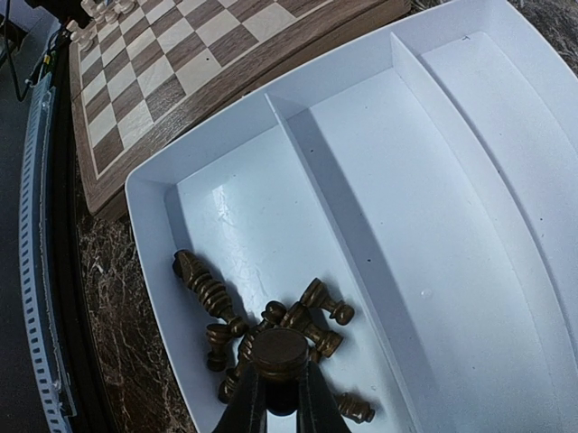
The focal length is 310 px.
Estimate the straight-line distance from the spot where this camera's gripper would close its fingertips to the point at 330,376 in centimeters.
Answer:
6.8

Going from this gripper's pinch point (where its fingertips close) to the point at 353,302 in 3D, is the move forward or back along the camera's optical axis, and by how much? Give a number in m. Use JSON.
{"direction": "forward", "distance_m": 0.060}

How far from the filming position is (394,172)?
160 mm

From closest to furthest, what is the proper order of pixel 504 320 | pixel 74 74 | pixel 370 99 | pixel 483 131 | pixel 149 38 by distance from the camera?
pixel 504 320, pixel 483 131, pixel 370 99, pixel 149 38, pixel 74 74

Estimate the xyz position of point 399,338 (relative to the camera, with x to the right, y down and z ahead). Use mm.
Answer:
(61, 62, 142)

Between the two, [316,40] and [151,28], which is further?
[151,28]

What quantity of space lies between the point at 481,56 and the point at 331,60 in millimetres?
106

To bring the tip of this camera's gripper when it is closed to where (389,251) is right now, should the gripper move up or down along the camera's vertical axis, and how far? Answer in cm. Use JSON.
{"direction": "up", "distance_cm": 3.4}

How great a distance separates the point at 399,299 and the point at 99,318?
0.219m

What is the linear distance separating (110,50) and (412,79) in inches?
10.88

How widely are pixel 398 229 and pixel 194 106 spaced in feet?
0.478

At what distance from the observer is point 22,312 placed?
250 millimetres

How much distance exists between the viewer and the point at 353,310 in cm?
14.6

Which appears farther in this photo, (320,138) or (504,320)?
(320,138)

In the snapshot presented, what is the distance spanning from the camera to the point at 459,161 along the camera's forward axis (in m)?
0.148

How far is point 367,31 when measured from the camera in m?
0.183

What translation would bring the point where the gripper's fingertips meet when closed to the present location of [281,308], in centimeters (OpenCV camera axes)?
(0.0, -0.5, 6.2)

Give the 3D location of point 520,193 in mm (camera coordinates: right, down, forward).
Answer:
(132, -13, 134)

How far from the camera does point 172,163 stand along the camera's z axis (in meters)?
0.185

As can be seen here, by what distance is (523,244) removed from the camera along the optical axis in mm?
113

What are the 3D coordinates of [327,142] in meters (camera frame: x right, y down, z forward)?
(0.027, -0.043, 0.176)

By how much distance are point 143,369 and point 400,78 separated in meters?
0.261

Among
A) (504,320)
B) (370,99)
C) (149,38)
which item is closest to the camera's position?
(504,320)

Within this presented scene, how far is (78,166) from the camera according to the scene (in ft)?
0.849

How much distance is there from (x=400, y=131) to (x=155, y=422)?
0.829 ft

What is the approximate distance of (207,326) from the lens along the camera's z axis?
174 mm

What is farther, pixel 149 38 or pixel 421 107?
pixel 149 38
